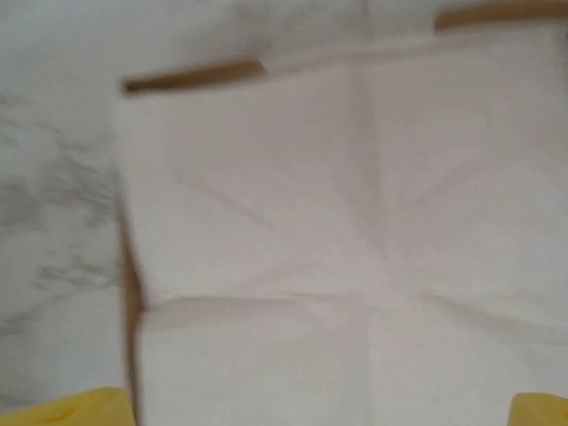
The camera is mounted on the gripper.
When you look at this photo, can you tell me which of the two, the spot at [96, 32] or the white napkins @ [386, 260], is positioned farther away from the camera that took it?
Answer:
the spot at [96, 32]
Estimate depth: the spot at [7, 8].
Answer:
34.1 cm
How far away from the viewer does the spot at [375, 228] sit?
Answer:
22.3 cm
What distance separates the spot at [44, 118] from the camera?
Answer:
31.7 cm
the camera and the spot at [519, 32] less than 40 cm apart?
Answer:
yep
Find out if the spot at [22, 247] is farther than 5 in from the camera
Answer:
yep
